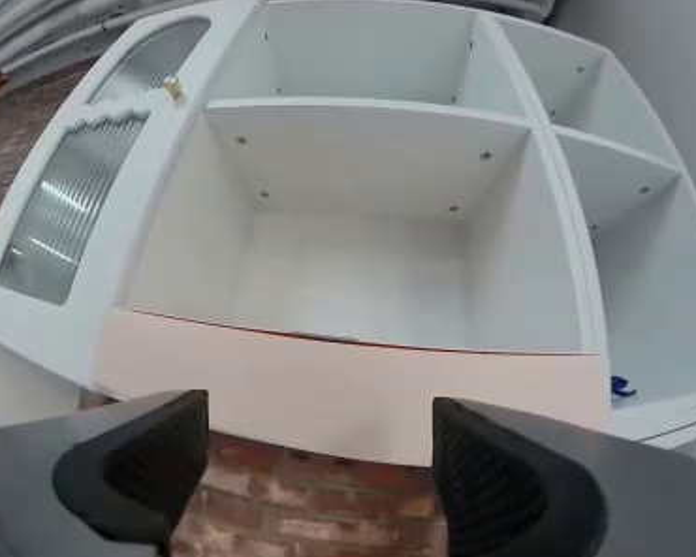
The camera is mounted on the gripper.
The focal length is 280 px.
[request] I'd like the distance from the camera to the spot at pixel <283, 104>. I need it in inches.
[reply] 10.8
[request] I want the one farther from the camera, the spot at pixel <115, 104> or the spot at pixel <469, 47>.
[reply] spot at pixel <469, 47>
[request] Please tell me the depth of the spot at pixel <168, 326> as seen from the camera. I need it in inches.
[reply] 7.0
[request] Under 4.4 inches from the camera, the spot at pixel <538, 200>? Answer yes or no.
[reply] No
